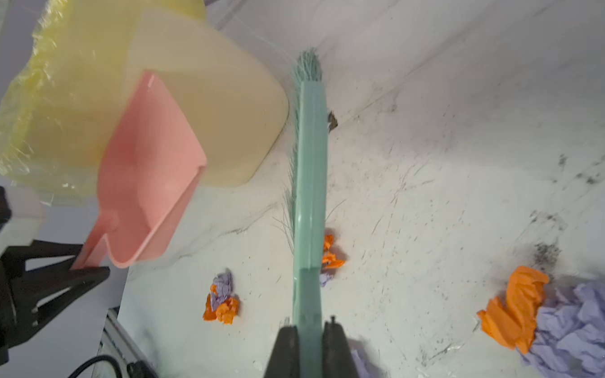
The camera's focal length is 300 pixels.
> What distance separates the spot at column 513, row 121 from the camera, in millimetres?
roughly 254 mm
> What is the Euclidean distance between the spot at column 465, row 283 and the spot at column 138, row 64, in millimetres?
roughly 354 mm
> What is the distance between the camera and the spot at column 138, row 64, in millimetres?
roughly 291 mm
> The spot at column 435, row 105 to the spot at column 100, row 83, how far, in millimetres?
roughly 322 mm
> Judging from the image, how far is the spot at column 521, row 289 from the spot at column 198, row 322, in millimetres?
roughly 457 mm
